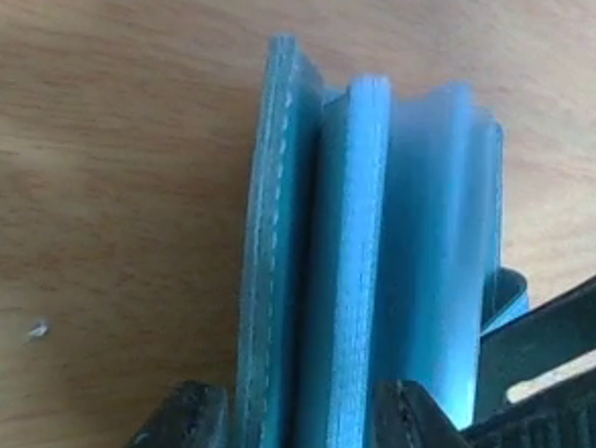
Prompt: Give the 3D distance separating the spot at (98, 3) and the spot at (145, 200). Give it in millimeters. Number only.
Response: 34

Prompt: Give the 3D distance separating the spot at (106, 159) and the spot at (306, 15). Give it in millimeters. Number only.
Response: 58

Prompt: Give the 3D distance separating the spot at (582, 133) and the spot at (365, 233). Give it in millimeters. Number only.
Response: 209

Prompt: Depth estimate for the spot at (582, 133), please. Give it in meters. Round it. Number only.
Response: 0.29

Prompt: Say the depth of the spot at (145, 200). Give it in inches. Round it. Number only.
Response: 5

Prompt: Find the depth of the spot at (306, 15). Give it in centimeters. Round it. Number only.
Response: 16

